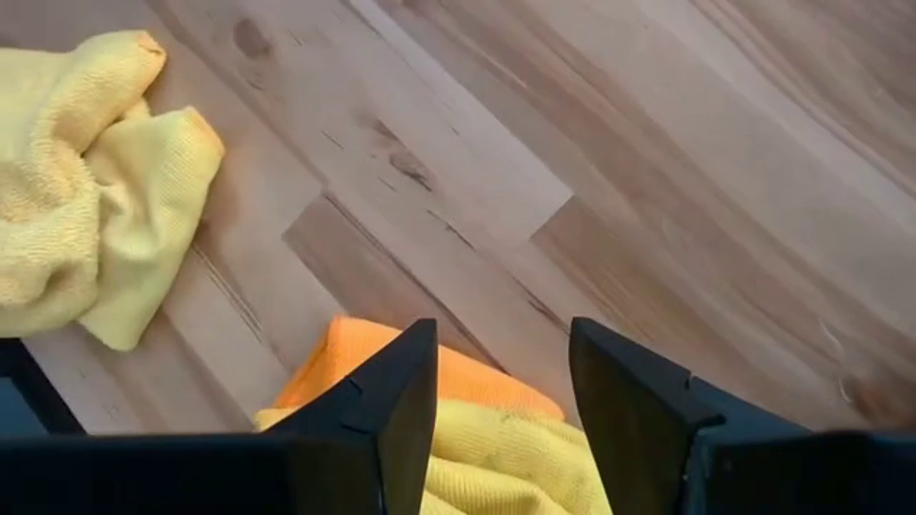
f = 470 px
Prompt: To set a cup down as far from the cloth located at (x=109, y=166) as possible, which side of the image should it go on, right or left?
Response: Right.

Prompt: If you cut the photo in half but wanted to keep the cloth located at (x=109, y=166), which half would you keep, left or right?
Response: Left.

